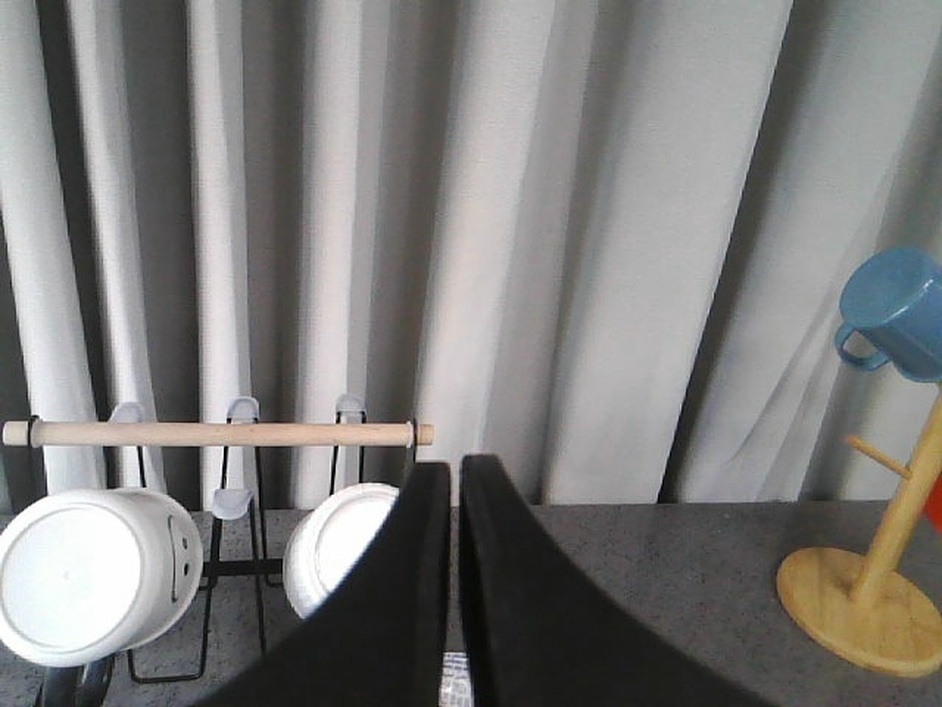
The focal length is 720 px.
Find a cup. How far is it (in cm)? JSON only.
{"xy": [891, 298], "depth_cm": 47.0}
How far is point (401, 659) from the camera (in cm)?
6.4
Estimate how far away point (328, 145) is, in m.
0.495
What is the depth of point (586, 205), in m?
0.603
